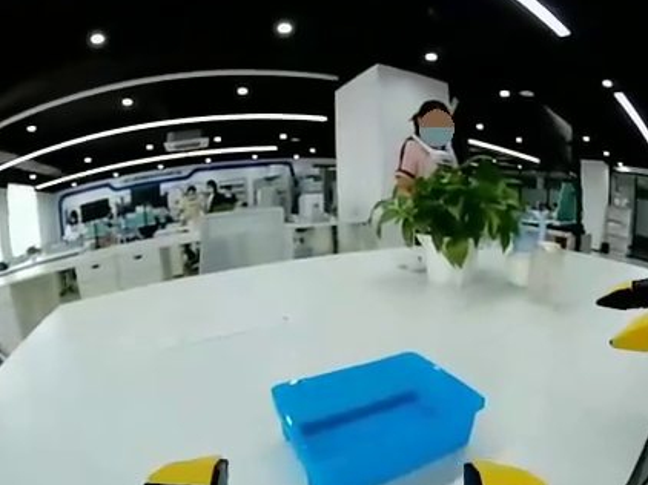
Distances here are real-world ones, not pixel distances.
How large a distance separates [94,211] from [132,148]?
1.233 m

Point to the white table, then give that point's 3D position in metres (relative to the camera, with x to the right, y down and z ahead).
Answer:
(148, 398), at (-0.241, 0.194, 0.351)

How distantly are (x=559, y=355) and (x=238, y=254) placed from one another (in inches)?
62.51

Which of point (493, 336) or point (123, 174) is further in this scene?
point (123, 174)

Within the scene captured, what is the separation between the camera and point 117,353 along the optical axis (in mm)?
487

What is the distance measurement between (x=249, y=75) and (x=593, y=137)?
5201mm

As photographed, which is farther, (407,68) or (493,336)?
(407,68)

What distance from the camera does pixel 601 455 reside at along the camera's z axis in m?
0.175

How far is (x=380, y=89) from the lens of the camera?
125.53 inches

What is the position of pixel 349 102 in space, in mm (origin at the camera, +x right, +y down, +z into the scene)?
(278, -1749, 3735)

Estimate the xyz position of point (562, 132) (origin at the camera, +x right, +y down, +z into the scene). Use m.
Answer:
(1.313, -0.706, 1.410)

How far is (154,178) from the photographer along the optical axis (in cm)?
489.7

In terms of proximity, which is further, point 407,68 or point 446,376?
point 407,68

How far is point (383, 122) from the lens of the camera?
322.9 centimetres

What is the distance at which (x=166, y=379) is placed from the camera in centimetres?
40.0

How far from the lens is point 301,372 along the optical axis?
0.417 metres

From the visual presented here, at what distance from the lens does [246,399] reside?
0.353 m

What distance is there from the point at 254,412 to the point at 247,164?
17.288 feet
